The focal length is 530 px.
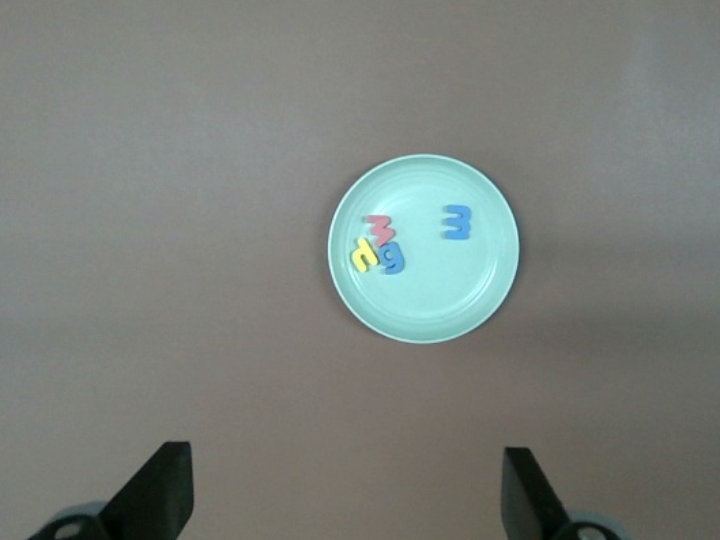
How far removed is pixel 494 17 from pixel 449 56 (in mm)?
60

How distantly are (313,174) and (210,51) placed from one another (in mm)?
170

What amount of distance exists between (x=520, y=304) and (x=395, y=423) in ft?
0.651

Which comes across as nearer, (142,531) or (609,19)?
(142,531)

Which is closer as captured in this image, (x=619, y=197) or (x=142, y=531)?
(x=142, y=531)

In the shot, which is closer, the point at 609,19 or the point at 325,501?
the point at 609,19

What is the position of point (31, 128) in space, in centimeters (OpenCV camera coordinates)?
(-36.1, -15.6, 59.3)

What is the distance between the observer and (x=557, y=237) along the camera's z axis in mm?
565

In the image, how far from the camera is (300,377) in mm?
609

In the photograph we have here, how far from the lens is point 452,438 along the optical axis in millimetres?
605

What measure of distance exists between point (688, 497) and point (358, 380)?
1.341 ft

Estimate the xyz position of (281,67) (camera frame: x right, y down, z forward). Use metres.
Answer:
(-0.083, -0.215, 0.564)

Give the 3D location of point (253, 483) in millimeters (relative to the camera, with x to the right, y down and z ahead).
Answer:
(-126, 255, 631)

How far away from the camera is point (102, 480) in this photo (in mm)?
645

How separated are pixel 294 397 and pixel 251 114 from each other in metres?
0.320

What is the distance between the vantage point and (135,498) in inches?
4.72

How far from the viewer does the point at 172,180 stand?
1.932ft

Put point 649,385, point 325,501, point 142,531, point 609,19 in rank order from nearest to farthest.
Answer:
point 142,531, point 609,19, point 649,385, point 325,501

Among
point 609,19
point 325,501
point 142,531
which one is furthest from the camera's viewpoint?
point 325,501

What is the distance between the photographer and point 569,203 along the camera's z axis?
0.560 metres

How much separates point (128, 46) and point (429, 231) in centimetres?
37.9

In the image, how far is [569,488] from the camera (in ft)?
1.977

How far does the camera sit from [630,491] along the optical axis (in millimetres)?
598
